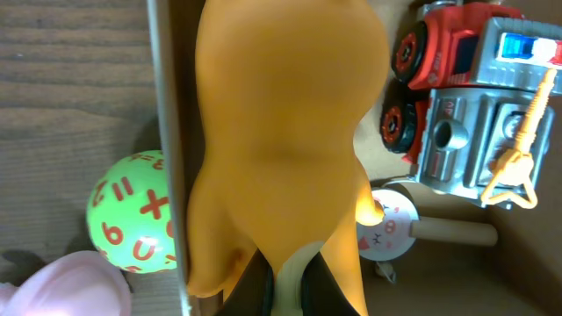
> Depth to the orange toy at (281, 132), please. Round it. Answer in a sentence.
Relative to the camera, the orange toy at (281, 132) sits at a depth of 8cm.
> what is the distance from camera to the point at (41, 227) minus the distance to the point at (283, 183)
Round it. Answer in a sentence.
Seen from the camera, the point at (41, 227) lies further off than the point at (283, 183) by about 12cm.
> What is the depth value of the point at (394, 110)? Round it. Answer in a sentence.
Looking through the camera, the point at (394, 110) is about 16cm away.
